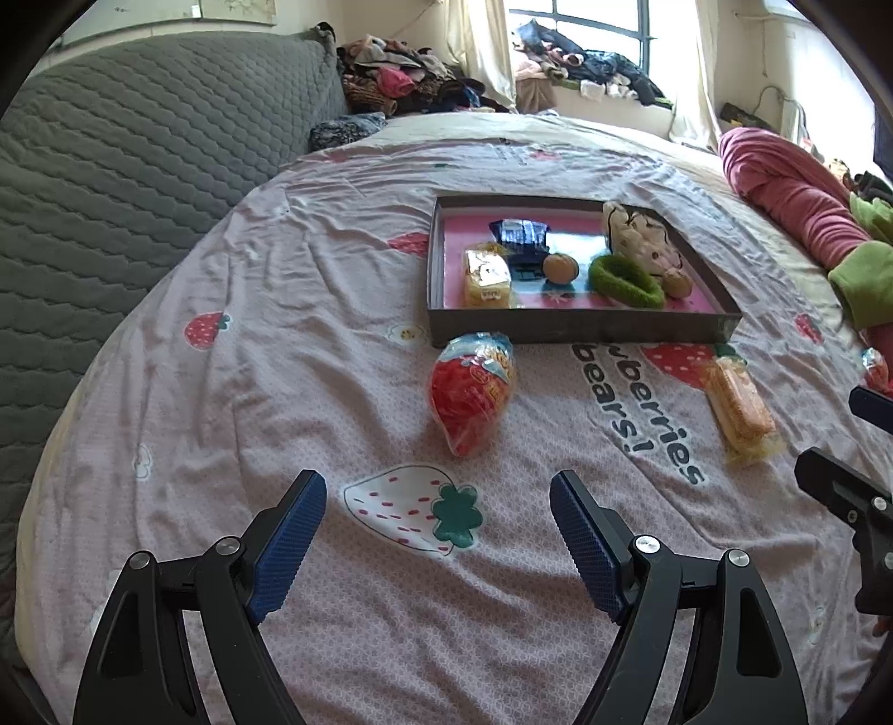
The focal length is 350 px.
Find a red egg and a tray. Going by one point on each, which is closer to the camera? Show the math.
Red egg: at (469, 399), depth ≈ 17.9 cm
Tray: at (580, 329), depth ≈ 25.6 cm
Compare the depths: 17.9 < 25.6
Closer to the camera: red egg
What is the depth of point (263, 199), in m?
0.509
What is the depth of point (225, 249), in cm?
40.4
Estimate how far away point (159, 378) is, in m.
0.250
